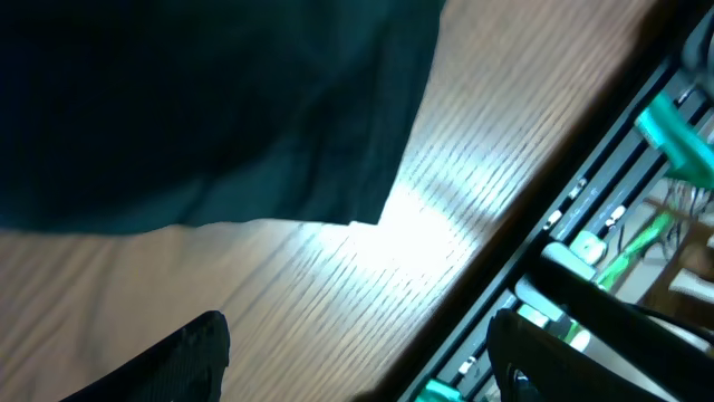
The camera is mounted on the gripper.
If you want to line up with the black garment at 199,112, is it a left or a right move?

For the black garment at 199,112, it's left.

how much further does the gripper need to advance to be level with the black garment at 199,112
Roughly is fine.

Estimated 0.12 metres.

